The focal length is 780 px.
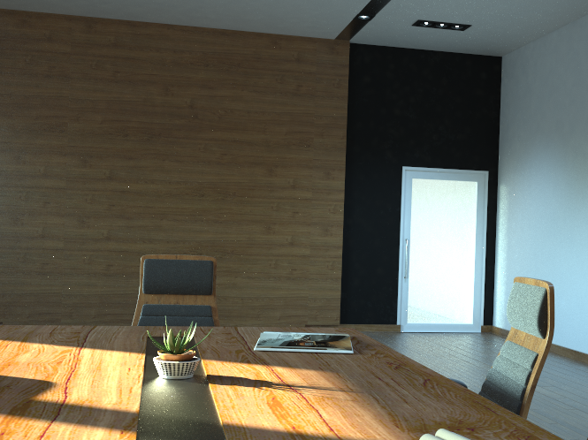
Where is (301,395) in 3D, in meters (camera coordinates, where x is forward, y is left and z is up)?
(2.26, -0.02, -0.51)

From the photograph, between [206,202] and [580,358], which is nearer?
[580,358]

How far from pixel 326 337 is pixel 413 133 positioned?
7209 millimetres

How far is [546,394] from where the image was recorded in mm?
6323

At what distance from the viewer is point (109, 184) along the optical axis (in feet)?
31.0

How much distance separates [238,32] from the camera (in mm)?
9714

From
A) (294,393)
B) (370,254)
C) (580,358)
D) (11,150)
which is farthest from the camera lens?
(370,254)

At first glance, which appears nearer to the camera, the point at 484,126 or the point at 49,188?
the point at 49,188

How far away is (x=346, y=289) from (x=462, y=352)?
6.49 feet

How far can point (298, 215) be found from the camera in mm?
9820

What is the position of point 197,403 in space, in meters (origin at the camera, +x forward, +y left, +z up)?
(2.14, 0.26, -0.50)

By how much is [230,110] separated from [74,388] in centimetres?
763

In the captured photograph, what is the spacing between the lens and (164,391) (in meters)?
2.28

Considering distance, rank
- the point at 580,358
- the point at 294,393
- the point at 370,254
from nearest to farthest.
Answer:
the point at 294,393 → the point at 580,358 → the point at 370,254

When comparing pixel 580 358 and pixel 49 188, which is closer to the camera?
pixel 580 358

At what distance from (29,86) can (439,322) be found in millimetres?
5858

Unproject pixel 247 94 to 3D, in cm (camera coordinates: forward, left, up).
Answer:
(972, 57, 154)

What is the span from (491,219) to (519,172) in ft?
2.87

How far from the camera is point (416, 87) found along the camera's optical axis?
1020cm

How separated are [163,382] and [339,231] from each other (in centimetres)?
755

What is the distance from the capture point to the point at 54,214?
9.33 meters

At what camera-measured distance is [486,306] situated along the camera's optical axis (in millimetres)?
10340

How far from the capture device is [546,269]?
8.94m
